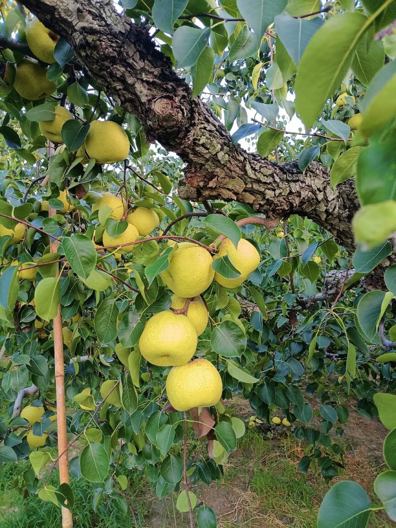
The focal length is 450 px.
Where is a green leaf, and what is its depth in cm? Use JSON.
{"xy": [326, 63], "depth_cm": 33.2}
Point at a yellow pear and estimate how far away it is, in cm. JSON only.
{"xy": [168, 339], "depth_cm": 61.5}
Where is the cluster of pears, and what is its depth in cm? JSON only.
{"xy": [186, 329], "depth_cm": 63.6}
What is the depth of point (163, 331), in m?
0.624
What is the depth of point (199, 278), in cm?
63.6
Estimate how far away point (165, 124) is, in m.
0.700
